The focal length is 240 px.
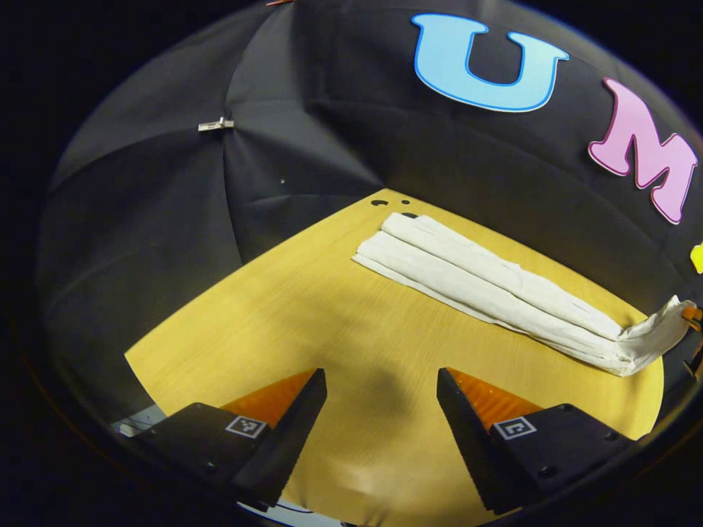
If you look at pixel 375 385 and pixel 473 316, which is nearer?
pixel 375 385

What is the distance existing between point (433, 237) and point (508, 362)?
312 mm

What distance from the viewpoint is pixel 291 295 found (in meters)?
0.326

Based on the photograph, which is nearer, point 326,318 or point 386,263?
point 326,318

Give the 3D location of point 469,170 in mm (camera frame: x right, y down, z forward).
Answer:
(273, -256, 467)

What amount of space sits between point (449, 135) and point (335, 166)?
345mm

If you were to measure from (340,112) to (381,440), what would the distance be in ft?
2.502

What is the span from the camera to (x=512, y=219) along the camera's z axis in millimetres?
484

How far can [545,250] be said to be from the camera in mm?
472

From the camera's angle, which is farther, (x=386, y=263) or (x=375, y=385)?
(x=386, y=263)

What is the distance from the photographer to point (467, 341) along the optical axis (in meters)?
0.276

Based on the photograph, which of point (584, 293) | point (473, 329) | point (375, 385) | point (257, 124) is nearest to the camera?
point (375, 385)

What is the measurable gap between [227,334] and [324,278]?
17.4 cm

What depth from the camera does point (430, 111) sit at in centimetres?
40.1

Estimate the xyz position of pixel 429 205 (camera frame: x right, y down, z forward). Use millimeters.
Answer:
(217, -189, 618)

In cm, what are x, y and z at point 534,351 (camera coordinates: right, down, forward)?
(27.6, 15.7, 25.6)

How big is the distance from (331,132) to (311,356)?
0.644 m

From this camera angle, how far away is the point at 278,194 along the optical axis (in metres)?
0.689

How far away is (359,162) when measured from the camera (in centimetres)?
63.0

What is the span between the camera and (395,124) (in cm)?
48.0

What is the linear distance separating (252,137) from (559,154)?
2.557 feet

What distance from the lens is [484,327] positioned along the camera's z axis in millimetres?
293

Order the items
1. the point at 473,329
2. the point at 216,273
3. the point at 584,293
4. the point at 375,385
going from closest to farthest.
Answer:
the point at 375,385, the point at 473,329, the point at 584,293, the point at 216,273
